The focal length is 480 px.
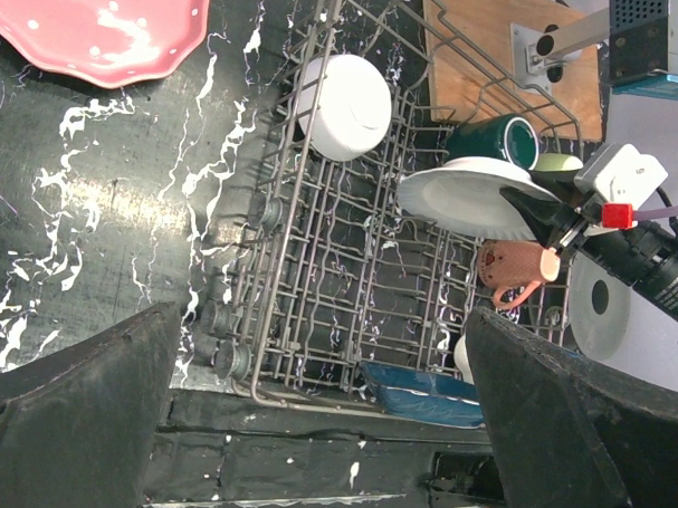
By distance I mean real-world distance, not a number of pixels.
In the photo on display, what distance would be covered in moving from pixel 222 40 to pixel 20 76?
0.593ft

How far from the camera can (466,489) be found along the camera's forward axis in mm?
650

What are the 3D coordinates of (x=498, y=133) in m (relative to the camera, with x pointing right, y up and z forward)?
(0.189, 0.143, 0.575)

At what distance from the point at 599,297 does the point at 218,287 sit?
60.9 centimetres

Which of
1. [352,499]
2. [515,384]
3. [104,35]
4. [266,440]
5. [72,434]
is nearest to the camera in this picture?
[72,434]

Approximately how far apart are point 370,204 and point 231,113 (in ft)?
0.617

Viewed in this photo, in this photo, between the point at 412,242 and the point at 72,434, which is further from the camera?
the point at 412,242

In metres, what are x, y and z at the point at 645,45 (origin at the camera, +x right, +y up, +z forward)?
(0.234, 0.160, 0.372)

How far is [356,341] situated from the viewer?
0.551 m

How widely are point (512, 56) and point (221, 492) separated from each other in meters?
0.695

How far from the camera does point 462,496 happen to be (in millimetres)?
646

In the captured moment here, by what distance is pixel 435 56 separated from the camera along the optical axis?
2.056 feet

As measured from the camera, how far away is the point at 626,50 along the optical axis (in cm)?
38.3

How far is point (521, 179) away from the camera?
1.495 feet

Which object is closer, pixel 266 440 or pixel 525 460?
pixel 525 460

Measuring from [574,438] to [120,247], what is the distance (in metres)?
0.394

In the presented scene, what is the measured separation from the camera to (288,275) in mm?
502

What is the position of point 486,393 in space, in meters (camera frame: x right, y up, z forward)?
(0.040, -0.038, 0.133)

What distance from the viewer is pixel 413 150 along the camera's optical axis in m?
0.611

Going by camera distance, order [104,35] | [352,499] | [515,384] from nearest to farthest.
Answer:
[515,384] → [104,35] → [352,499]

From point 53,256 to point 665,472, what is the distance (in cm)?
41.3

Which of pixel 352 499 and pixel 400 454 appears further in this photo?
pixel 400 454

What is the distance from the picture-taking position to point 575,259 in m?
0.719
